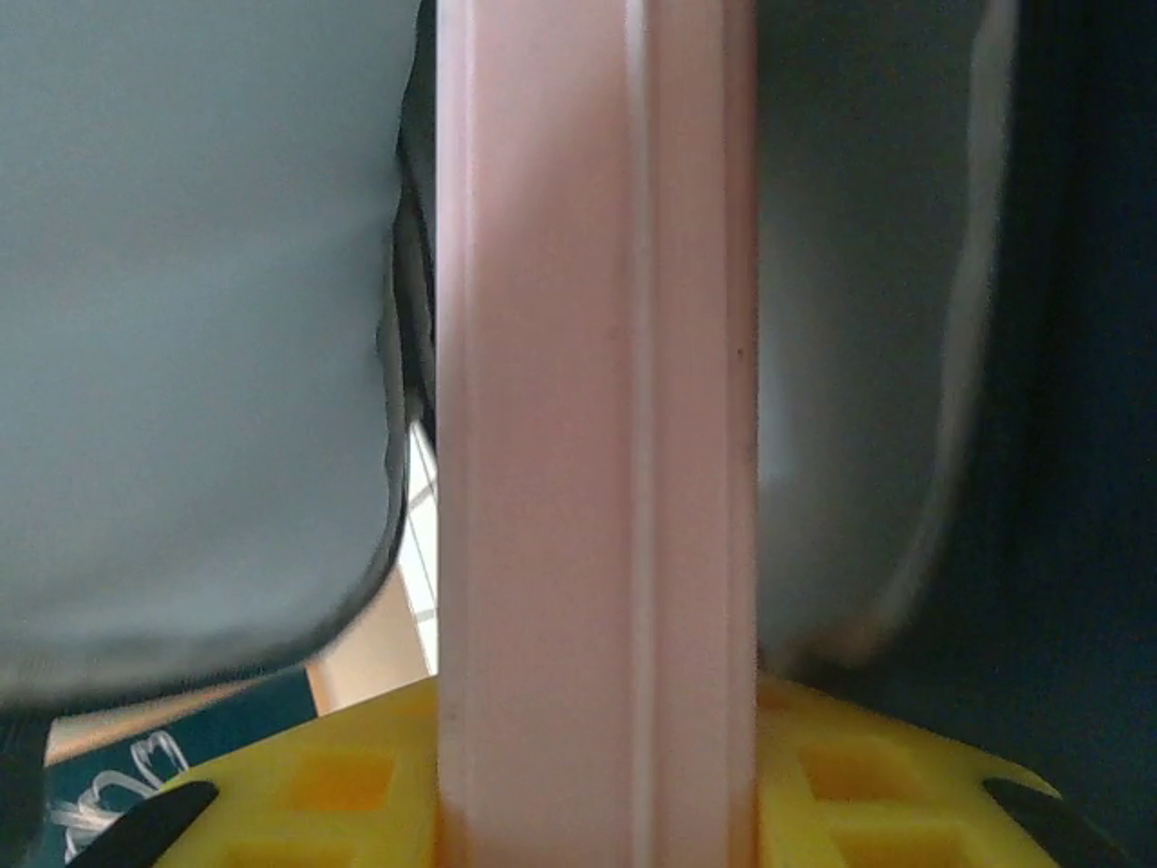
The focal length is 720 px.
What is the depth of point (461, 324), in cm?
6.0
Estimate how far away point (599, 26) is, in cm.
6.0
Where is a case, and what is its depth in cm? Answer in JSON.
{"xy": [597, 452], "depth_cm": 5.9}
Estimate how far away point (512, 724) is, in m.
0.058
